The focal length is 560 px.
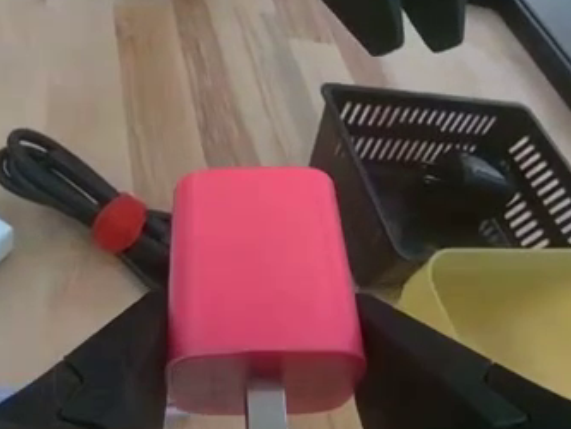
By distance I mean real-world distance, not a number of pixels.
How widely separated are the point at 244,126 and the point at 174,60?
0.067 metres

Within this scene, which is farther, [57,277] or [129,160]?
[129,160]

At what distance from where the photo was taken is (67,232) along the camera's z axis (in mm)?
252

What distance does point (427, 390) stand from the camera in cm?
7.7

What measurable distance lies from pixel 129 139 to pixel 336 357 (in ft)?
0.797

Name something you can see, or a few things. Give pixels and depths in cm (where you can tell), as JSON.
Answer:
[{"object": "red tie", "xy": [119, 223]}, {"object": "pink charger block", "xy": [266, 292], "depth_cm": 9.2}]

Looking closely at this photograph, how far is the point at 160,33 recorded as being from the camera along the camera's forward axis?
0.371 m

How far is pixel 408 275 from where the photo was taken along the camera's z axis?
0.938 ft

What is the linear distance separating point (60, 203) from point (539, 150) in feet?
0.951

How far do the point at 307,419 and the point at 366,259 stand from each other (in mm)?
86

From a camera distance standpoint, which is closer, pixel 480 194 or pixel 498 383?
pixel 498 383

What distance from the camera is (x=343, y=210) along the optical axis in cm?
31.0

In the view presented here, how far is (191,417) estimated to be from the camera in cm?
22.6

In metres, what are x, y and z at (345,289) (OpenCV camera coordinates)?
(0.010, 0.012, 0.095)

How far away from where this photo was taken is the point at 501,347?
320 millimetres

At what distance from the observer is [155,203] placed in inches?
11.17

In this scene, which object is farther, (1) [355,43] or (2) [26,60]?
(1) [355,43]

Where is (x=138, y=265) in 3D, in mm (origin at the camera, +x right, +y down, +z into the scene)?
(-67, 23, 247)
